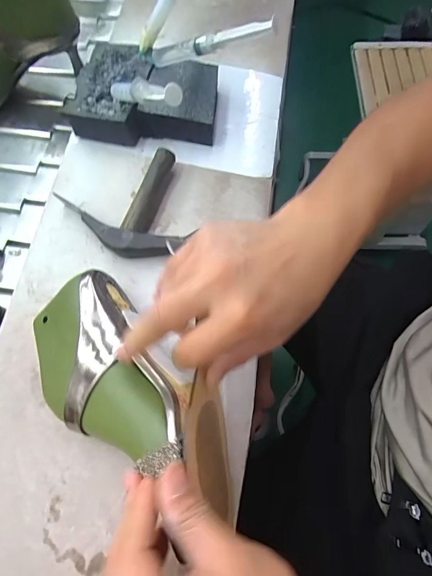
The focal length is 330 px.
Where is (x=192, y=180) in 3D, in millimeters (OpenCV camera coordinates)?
(-26, -122, 405)

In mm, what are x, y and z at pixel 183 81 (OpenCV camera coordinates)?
(-36, -241, 425)

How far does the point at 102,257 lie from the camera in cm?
36.5

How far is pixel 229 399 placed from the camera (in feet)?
0.96

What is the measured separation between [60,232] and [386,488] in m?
0.45

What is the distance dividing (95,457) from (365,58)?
3.517 ft

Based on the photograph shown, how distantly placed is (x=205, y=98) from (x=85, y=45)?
322 mm

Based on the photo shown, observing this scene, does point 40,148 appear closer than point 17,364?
No

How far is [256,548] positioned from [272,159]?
0.39 meters

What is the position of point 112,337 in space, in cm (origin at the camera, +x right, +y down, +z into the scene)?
(-8.0, 4.1, 26.4)

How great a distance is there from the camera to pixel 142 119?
407 millimetres

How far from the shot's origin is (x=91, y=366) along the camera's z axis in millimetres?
258

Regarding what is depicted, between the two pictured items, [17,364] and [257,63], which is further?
[257,63]

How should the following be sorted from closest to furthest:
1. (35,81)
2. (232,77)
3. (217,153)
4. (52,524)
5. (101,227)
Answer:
(52,524) < (101,227) < (217,153) < (232,77) < (35,81)

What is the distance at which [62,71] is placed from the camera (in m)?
0.58

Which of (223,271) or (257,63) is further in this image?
(257,63)

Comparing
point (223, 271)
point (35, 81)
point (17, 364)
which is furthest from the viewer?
point (35, 81)

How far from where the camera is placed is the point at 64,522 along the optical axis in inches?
10.31

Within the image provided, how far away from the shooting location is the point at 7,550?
0.840 ft

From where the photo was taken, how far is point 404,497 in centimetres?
30.9

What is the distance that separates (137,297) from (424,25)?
78.64 inches

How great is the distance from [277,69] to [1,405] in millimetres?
546

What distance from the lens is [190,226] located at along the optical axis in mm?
376
